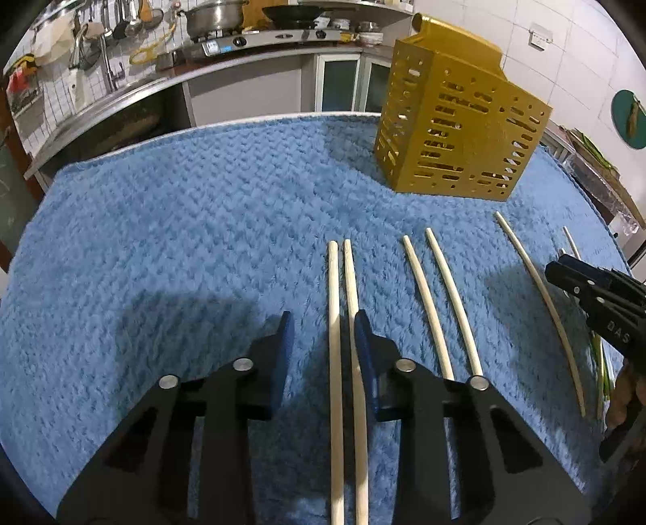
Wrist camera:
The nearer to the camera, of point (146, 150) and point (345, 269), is point (345, 269).
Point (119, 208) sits 0.180 metres from the camera.
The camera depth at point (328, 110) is 1.135 metres.
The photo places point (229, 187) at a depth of 0.198 metres.
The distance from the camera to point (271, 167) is 0.217 metres.
